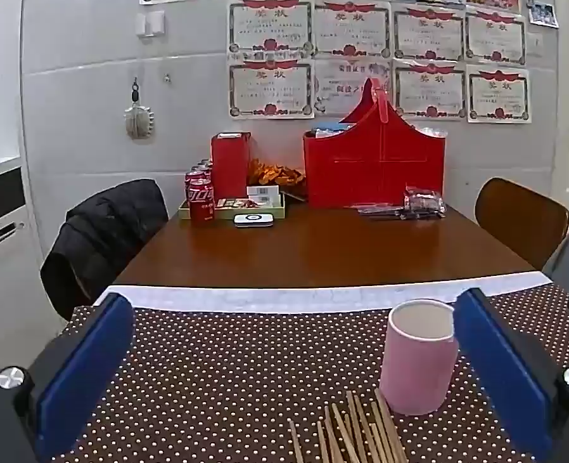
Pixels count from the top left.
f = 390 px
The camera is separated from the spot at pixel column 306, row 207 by 115.4 centimetres.
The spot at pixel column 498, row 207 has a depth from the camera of 108.3 centimetres.
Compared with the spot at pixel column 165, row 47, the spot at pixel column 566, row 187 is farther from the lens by 25.5 centimetres.
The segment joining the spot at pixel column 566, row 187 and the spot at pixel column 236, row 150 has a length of 141.7 centimetres.
